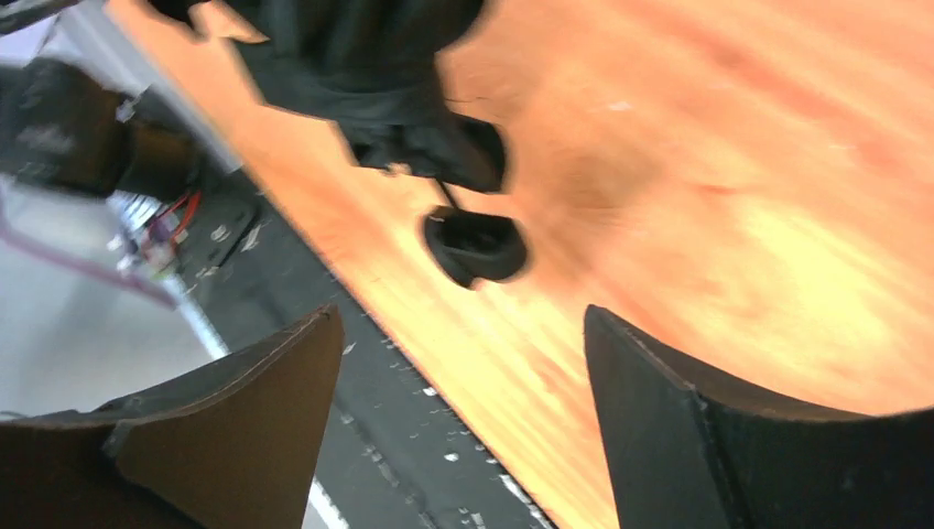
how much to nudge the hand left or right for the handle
Right: 1.3 centimetres
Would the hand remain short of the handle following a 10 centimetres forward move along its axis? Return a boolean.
False
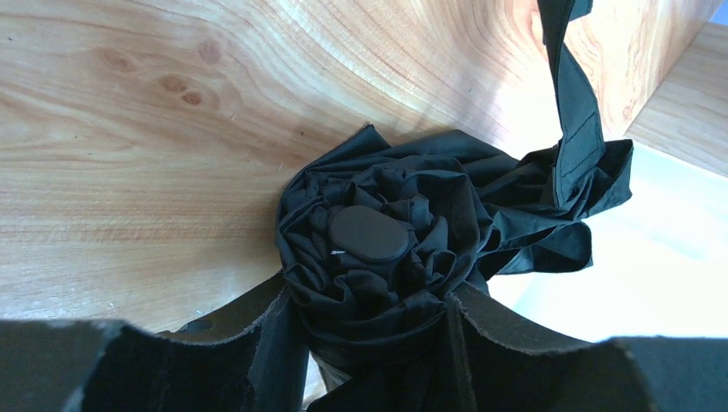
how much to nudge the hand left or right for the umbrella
Right: 0.7 centimetres
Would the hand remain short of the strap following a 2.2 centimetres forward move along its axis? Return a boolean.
True
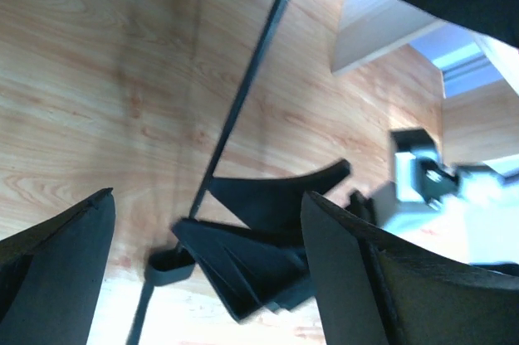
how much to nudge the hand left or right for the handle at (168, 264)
Left: 4.3 centimetres
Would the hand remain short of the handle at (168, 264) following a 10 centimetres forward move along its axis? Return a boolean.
False
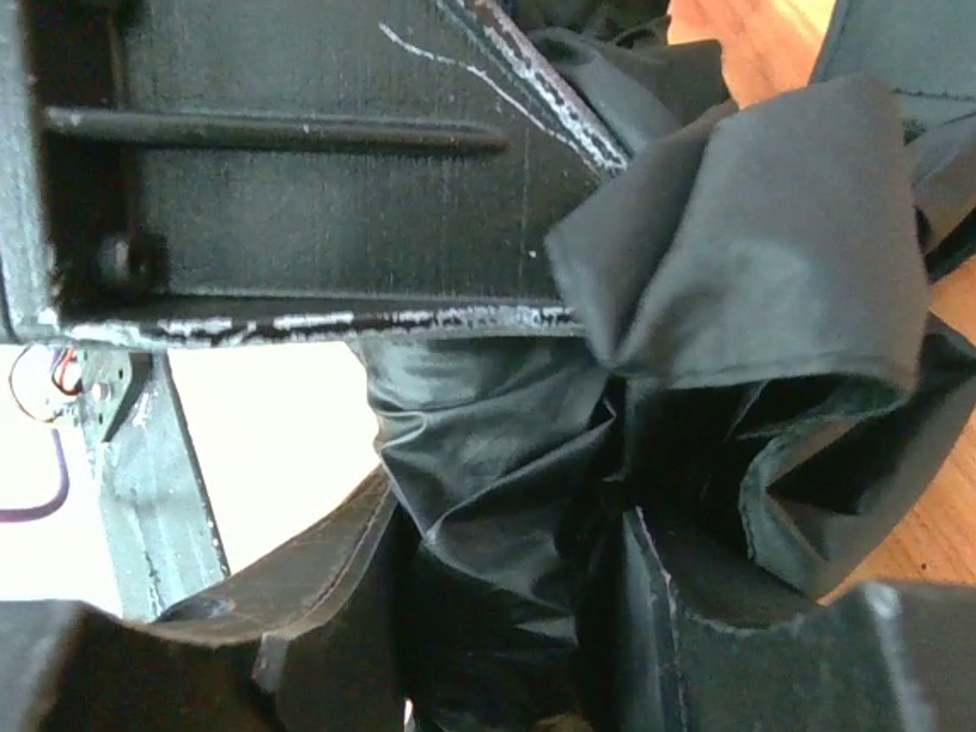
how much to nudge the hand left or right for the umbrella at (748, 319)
Right: 3.1 centimetres
